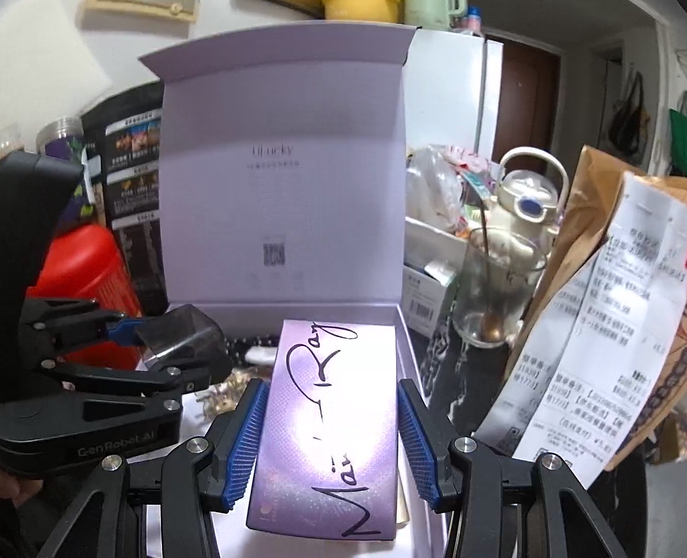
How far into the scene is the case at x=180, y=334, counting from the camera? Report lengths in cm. I'd estimate 15.5 centimetres.
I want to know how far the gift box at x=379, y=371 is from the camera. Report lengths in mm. It's about 114 millimetres away.
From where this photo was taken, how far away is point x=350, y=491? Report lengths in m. Depth: 0.082 metres.
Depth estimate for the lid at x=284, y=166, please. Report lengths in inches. About 9.5 inches.
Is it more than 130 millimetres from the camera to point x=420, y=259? yes
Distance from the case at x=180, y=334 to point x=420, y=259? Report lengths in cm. Looks like 23.7 centimetres.
